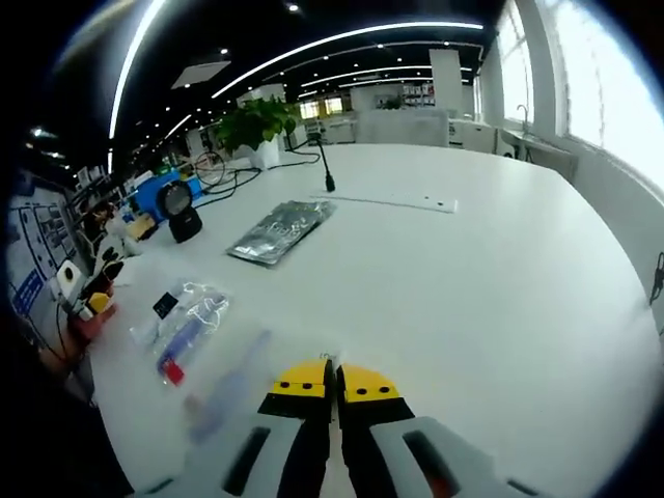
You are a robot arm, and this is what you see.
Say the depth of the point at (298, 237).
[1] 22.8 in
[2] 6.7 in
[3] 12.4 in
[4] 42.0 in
3
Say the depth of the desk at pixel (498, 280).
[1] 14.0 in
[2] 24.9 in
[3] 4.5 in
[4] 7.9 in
4
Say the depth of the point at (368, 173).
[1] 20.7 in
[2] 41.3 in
1
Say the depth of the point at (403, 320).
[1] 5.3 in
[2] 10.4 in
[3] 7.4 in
3
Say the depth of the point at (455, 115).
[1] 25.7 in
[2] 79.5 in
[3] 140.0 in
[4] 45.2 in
3
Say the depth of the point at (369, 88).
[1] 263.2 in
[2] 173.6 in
2
